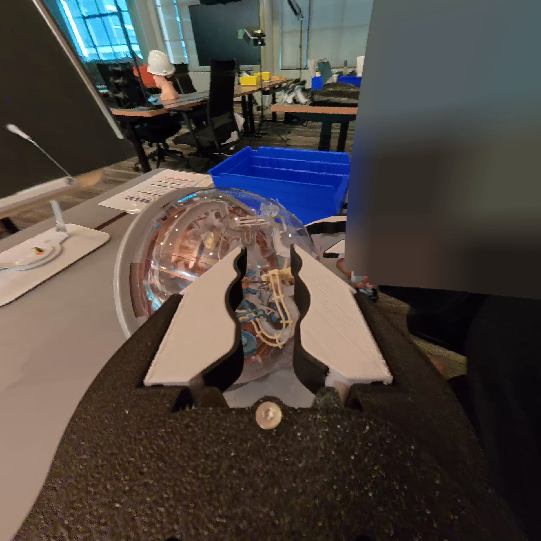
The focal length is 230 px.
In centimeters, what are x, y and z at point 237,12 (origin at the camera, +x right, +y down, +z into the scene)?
(-64.3, -500.8, 441.1)

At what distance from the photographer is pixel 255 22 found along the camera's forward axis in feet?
14.543

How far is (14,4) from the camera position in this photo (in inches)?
13.23

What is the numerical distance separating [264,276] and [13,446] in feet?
1.026

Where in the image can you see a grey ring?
(122, 263)

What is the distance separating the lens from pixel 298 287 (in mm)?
106

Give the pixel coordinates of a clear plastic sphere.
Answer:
[190, 254]

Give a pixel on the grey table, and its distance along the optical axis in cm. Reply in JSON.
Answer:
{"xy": [58, 351], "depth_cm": 30.5}

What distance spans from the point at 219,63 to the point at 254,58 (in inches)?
157.53

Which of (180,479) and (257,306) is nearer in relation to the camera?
(180,479)

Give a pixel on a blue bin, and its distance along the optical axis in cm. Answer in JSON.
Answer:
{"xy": [281, 181], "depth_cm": 45.4}

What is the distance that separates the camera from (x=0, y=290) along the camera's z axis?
0.386 metres

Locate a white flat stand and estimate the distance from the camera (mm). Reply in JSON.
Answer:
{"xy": [58, 248], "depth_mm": 463}

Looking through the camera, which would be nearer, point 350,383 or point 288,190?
point 350,383

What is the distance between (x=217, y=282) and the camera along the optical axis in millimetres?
100

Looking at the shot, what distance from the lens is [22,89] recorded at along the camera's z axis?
344 mm

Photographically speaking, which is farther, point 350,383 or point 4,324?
point 4,324

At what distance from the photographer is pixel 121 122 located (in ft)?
6.970

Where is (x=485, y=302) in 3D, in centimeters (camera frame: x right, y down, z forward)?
(25.0, 3.8, 26.4)

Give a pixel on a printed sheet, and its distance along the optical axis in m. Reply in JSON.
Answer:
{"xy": [158, 187], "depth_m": 0.699}

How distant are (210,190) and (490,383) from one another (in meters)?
0.320

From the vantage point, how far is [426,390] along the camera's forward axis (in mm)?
61

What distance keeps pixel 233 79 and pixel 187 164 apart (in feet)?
3.563
